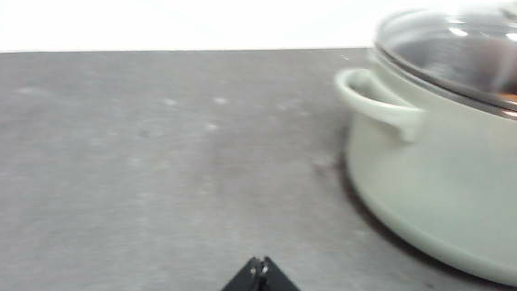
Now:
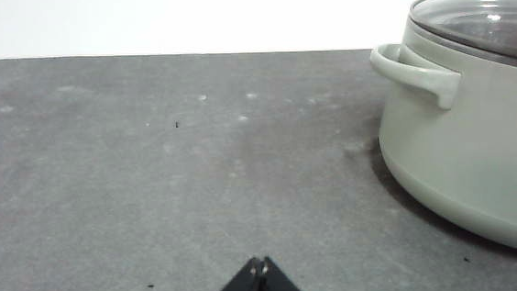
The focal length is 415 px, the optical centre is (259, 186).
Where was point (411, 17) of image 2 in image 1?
[377, 44]
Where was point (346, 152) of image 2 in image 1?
[315, 167]
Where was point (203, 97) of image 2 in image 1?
[172, 102]
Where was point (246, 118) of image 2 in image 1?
[215, 127]
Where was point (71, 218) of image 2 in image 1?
[35, 244]
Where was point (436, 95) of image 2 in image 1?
[399, 130]
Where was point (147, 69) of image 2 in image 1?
[112, 68]
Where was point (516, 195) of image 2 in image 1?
[475, 229]
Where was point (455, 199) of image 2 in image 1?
[418, 228]
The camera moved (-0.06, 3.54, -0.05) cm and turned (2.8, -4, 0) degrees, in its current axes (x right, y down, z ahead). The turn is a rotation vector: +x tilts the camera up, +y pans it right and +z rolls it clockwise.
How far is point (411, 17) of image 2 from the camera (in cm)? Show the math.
In image 1: (377, 44)
Lens distortion: small
With the camera's turn undone = (377, 44) rotated by (-2.8, 4, 0) degrees = (407, 63)
Shift in y = 63 - 17 = 46 px
Pixels from centre = 63 - 186 = -123 px
Depth = (focal length × move down - pixels from centre × move ahead) / shift = (415 × 3.54 - (-123) × (-0.05)) / 46 = (1469.1 - 6.15) / 46 = 1462.95 / 46 = 31.8 cm
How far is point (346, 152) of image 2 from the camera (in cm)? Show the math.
In image 1: (315, 167)
Lens distortion: small
With the camera's turn undone = (315, 167) rotated by (-2.8, 4, 0) degrees = (345, 187)
Shift in y = 187 - 152 = 35 px
Pixels from centre = 187 - 186 = 1 px
Depth = (focal length × move down - pixels from centre × move ahead) / shift = (415 × 3.54 - 1 × (-0.05)) / 35 = (1469.1 - (-0.05)) / 35 = 1469.15 / 35 = 42.0 cm
